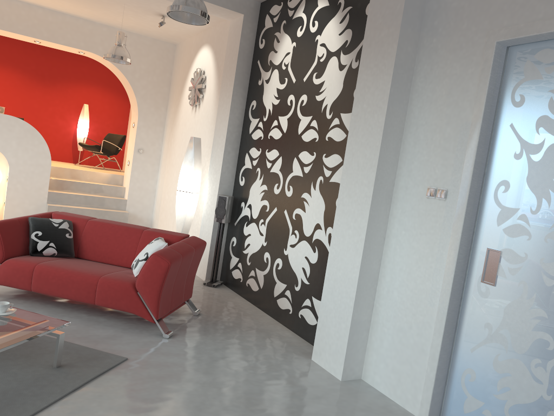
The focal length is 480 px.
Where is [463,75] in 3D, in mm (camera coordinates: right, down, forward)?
(1232, -872, 3162)

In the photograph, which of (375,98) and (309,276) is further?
(309,276)

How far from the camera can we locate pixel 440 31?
3.37 meters

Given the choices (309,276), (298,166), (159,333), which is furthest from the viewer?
(298,166)

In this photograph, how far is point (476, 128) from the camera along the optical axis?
9.90 ft

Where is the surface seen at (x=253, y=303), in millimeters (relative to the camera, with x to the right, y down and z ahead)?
(-260, 1056, 5304)

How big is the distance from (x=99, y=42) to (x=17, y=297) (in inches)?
205

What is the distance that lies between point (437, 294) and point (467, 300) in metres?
0.19

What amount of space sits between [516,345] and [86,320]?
3.25 metres

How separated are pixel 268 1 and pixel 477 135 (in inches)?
143

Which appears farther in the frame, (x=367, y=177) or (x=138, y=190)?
(x=138, y=190)

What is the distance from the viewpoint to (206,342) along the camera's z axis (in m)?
3.97

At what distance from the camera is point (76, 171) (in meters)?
8.64

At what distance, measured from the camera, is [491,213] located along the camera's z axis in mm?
2991

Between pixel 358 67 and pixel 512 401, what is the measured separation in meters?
2.76

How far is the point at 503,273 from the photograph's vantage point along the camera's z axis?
2.88 m

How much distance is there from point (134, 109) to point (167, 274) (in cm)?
565

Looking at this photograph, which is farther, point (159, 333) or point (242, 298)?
point (242, 298)

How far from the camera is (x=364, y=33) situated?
13.4ft

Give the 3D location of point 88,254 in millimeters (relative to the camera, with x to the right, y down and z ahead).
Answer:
(-1829, 454, 4653)

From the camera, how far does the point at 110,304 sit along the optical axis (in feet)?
13.0

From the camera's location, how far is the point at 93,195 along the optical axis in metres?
8.43

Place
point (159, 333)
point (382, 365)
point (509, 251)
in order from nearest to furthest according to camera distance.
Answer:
point (509, 251) → point (382, 365) → point (159, 333)
